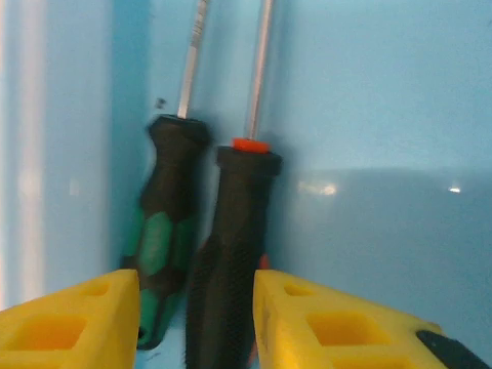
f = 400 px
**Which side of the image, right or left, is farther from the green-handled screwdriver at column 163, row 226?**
right

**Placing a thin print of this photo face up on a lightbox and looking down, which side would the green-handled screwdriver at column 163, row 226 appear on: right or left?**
left

